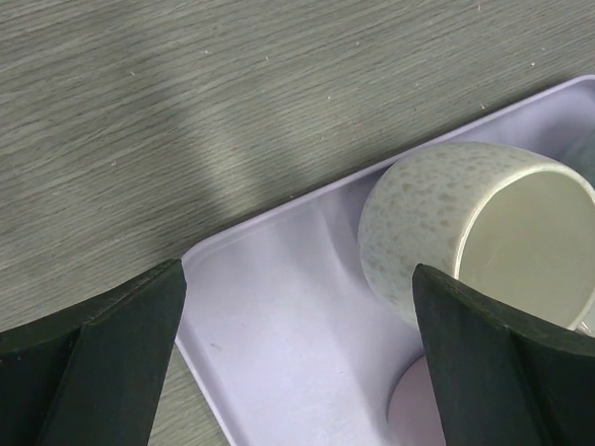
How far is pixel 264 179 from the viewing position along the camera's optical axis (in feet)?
0.680

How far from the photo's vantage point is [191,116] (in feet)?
0.632

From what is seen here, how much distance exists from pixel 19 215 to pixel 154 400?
116mm

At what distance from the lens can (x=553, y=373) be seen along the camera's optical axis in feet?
0.213

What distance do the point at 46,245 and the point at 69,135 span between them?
52mm

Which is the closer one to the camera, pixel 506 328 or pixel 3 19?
pixel 506 328

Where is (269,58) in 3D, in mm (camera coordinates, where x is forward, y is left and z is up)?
(199, 14, 83)

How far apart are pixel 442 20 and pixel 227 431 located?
25.9cm

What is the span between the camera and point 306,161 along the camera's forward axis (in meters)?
0.212

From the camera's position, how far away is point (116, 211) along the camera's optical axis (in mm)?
190

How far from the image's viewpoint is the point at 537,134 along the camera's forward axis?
0.249 metres

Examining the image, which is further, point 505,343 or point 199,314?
point 199,314

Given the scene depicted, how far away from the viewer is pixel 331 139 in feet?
0.702

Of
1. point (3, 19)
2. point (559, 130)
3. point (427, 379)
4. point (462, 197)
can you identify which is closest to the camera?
point (462, 197)

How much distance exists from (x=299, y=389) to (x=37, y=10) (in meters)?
0.227

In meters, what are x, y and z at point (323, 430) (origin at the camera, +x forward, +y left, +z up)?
(0.240, -0.016, -0.127)

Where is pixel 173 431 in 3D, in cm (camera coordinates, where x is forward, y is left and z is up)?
(21.4, 6.8, -11.3)

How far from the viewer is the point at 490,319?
0.292 feet

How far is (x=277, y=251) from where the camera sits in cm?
21.4

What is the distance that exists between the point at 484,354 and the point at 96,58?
0.625 feet

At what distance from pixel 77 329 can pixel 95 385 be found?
1.4 cm

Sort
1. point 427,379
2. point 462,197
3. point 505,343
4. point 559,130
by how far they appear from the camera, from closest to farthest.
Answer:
point 505,343, point 462,197, point 427,379, point 559,130

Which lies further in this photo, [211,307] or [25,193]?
[211,307]
